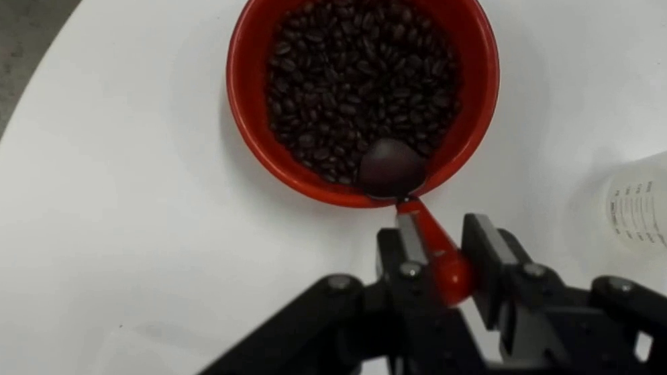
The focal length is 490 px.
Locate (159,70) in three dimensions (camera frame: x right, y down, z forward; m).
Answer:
(-0.123, -0.083, 0.353)

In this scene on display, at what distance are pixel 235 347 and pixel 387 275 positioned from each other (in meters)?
0.05

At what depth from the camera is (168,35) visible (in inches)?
13.95

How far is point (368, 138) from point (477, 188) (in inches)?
3.37

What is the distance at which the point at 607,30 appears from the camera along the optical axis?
0.34 m

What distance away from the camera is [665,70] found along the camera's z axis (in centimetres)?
34.1

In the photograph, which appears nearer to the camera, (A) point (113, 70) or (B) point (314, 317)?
(B) point (314, 317)

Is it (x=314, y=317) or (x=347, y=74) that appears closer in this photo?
(x=314, y=317)

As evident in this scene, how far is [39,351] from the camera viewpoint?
34.1 centimetres

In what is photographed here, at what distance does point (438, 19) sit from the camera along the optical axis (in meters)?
0.32

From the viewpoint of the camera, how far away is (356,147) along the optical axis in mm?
323

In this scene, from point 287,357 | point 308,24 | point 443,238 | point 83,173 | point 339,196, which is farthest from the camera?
point 83,173

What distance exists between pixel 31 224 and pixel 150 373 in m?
0.13

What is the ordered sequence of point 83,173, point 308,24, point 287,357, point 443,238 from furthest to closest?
point 83,173, point 308,24, point 443,238, point 287,357

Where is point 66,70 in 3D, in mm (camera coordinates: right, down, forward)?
(-187, -82, 353)

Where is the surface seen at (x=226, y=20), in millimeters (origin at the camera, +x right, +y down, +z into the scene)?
(-76, -119, 354)

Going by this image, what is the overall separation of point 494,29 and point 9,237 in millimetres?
368

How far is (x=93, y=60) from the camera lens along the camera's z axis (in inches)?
13.92

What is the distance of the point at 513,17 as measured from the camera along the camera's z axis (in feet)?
1.14

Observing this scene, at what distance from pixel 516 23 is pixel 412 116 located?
0.11 m

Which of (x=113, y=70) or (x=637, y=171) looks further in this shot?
(x=113, y=70)

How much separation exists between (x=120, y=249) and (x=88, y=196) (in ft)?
0.14

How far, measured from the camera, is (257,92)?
1.057 feet
